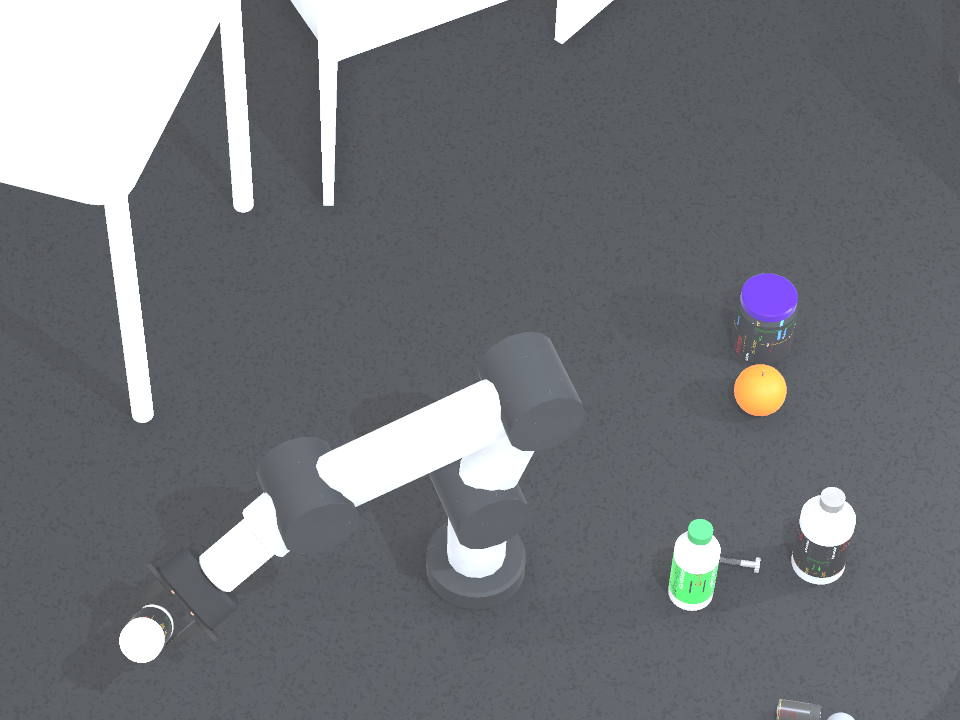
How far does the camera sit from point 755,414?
11.138ft

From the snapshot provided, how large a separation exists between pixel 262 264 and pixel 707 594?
78.9 cm

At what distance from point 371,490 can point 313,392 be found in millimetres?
428

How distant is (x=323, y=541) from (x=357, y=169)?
78.1cm

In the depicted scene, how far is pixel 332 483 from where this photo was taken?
3.015m

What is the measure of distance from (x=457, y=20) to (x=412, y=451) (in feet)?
3.439

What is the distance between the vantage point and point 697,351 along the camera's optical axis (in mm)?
3482

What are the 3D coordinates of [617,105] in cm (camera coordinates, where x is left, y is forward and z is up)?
(-19.7, 375.5, 36.5)

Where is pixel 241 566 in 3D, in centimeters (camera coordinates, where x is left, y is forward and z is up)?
(27.8, 304.9, -24.0)

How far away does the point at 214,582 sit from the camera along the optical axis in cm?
305.3

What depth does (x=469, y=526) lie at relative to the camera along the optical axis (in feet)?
10.113

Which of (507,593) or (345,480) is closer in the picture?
(345,480)

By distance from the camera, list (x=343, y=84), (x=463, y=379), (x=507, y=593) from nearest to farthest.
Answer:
(x=507, y=593) → (x=463, y=379) → (x=343, y=84)

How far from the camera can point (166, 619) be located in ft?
10.132

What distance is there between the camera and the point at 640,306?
3527mm

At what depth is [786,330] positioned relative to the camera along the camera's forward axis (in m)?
3.419

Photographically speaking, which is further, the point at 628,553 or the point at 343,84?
the point at 343,84
